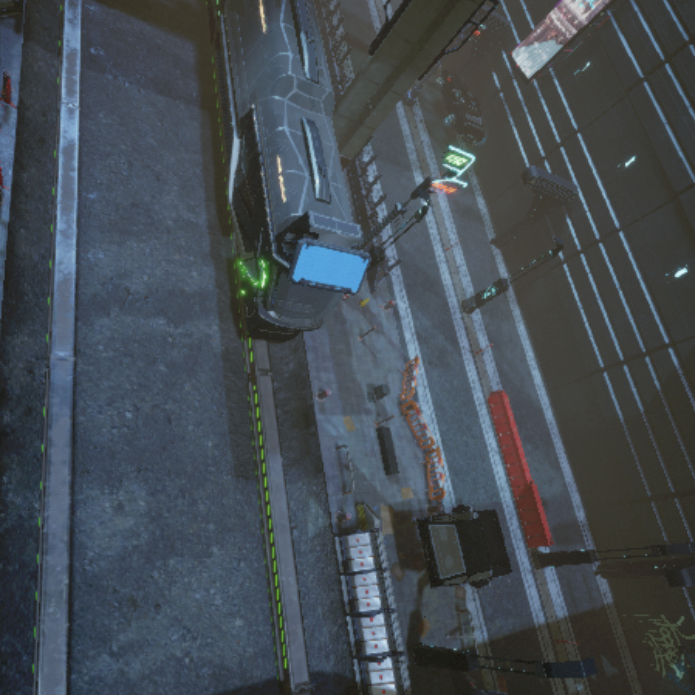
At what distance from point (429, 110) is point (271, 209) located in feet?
68.7

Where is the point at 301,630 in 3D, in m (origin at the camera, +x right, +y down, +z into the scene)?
(-1.45, 8.70, 14.56)

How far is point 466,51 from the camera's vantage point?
3465 centimetres

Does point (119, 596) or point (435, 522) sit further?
point (435, 522)

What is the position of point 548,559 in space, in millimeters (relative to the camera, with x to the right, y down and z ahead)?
(8095, 8730, 20751)

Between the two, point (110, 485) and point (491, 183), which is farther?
point (491, 183)

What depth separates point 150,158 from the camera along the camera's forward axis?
773 inches

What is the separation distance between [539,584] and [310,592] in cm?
1062

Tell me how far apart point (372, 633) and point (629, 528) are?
14.4 meters

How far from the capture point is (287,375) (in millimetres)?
18694

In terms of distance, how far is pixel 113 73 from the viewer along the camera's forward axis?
20.3 metres

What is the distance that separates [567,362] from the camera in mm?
26607

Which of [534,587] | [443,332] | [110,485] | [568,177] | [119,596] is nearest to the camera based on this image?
[119,596]

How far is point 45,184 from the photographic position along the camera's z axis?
1634 cm

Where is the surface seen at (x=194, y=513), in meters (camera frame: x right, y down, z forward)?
(-4.85, 5.23, 14.83)

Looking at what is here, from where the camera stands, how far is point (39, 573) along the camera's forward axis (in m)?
11.6

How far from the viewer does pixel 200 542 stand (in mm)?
14566

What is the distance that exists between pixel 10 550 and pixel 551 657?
19.7 metres

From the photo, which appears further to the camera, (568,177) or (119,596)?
(568,177)

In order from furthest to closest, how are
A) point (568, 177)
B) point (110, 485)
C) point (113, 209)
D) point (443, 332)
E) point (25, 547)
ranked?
point (568, 177) > point (443, 332) > point (113, 209) > point (110, 485) > point (25, 547)

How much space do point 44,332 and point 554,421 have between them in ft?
77.6

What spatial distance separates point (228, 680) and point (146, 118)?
2091 centimetres

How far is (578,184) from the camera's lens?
27.2 metres
